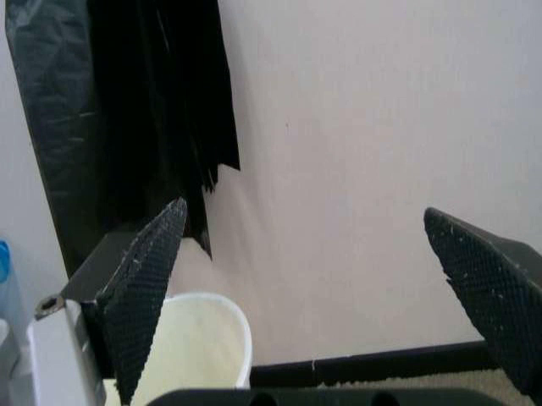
<question>Estimate how far from the lens the spot at pixel x=290, y=172 is.</question>
<answer>The camera is 514 mm from the spot at pixel x=290, y=172.</answer>
<question>Estimate how far from the lens the spot at pixel x=214, y=171 is.</question>
<answer>The camera is 501 mm from the spot at pixel x=214, y=171.</answer>
<question>Estimate how far from the lens the spot at pixel x=213, y=186 is.</question>
<answer>The camera is 528 mm from the spot at pixel x=213, y=186.</answer>
<question>Estimate how far from the lens the spot at pixel x=445, y=352 is.</question>
<answer>The camera is 573 mm from the spot at pixel x=445, y=352.</answer>
<question>Estimate how far from the lens the spot at pixel x=398, y=287 is.</question>
<answer>The camera is 553 mm from the spot at pixel x=398, y=287.</answer>
<question>Estimate how far from the lens the spot at pixel x=152, y=97 is.</question>
<answer>The camera is 429 mm from the spot at pixel x=152, y=97.</answer>
<question>What's the z-distance of the spot at pixel x=89, y=103 from the camera?</question>
<answer>It's about 398 mm away.</answer>
<question>I'm wondering how far the spot at pixel x=89, y=103 is from the spot at pixel x=152, y=97.</question>
<answer>approx 87 mm</answer>
